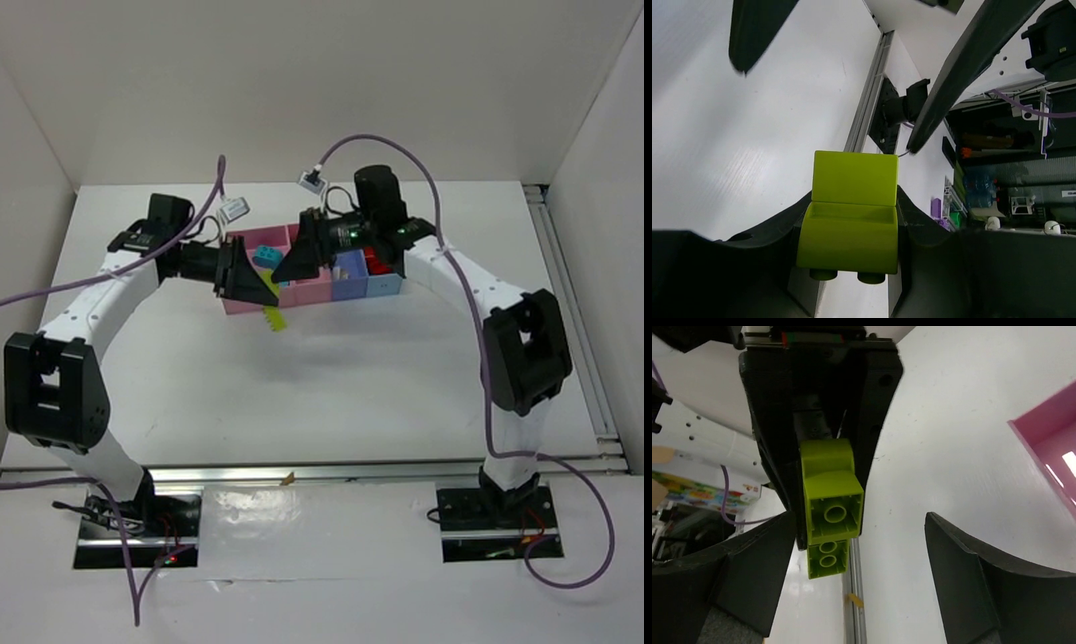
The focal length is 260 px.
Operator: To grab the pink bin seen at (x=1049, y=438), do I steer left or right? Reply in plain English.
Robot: I'm going with right.
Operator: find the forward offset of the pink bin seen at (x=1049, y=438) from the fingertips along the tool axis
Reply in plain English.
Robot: Around 16.1 cm to go.
